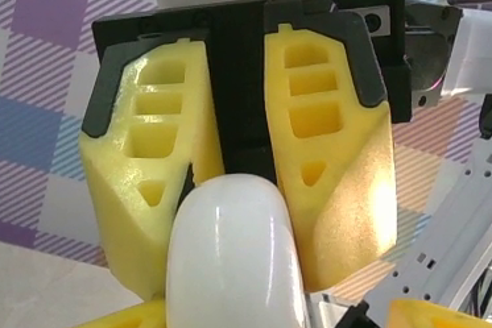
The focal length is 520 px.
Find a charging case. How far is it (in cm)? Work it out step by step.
Location: (238, 316)
Edge pixels: (167, 315), (305, 309)
Size in pixels = sqrt((305 - 167)**2 + (315 - 309)**2) = 138 px
True size ~ 1.9 cm
Depth = focal length * true size / size in pixels = 520 * 1.9 / 138 = 7.2 cm
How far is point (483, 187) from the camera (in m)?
0.433
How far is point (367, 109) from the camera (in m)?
0.105
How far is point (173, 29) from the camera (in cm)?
15.0
